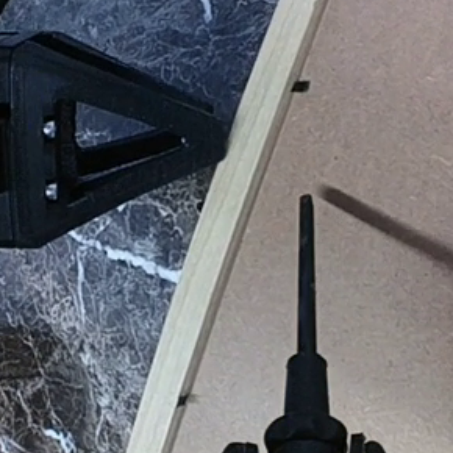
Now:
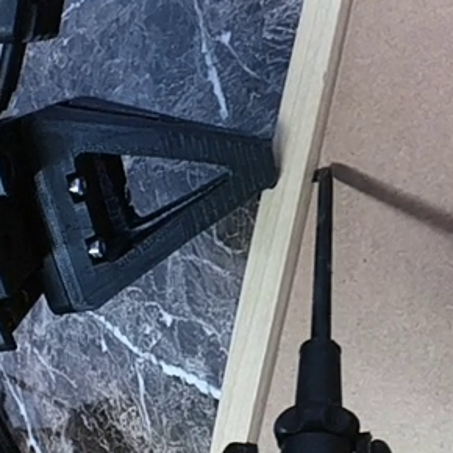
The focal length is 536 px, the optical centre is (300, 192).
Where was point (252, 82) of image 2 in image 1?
out of view
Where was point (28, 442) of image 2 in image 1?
out of view
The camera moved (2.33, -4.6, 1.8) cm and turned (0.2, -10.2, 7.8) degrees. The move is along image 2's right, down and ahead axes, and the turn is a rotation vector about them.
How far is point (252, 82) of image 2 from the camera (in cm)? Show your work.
Match in image 1: out of view, so can't triangulate
Estimated depth ≈ 23.1 cm
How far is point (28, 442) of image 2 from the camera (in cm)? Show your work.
Match in image 1: out of view, so can't triangulate
Estimated depth ≈ 37.1 cm
